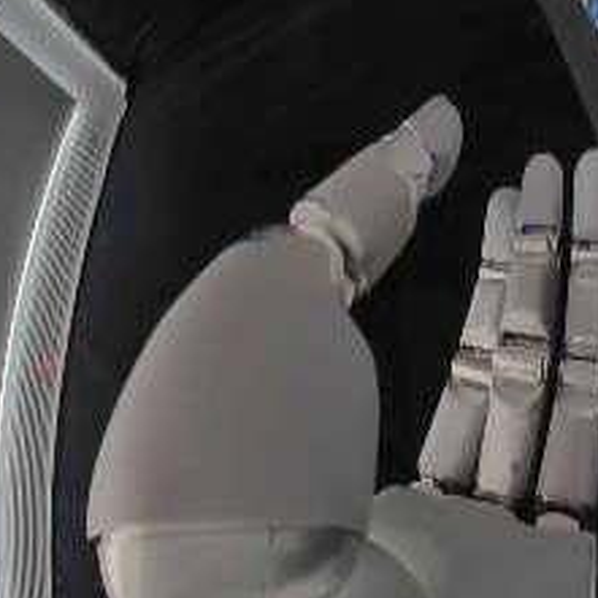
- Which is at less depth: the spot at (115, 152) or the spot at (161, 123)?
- I'd say the spot at (161, 123).
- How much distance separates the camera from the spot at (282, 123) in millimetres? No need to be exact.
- 921 mm, roughly.
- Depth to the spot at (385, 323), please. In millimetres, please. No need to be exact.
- It's roughly 630 mm from the lens.
